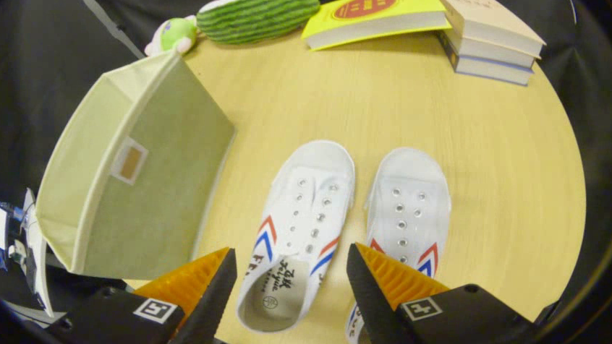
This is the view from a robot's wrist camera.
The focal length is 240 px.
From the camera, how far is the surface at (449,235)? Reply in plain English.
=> About 22.2cm from the camera.
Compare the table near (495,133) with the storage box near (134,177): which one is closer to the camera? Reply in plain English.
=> It's the storage box.
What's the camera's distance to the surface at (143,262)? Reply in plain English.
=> Approximately 19.3cm.
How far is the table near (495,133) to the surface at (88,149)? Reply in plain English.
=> Approximately 60.4cm.
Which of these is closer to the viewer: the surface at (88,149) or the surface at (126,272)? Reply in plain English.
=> The surface at (126,272) is in front.
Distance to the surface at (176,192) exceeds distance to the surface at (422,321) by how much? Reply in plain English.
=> I'd say 18.5cm.
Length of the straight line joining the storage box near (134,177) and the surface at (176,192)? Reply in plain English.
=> About 6.8cm.
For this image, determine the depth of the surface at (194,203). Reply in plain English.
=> 27.9cm from the camera.
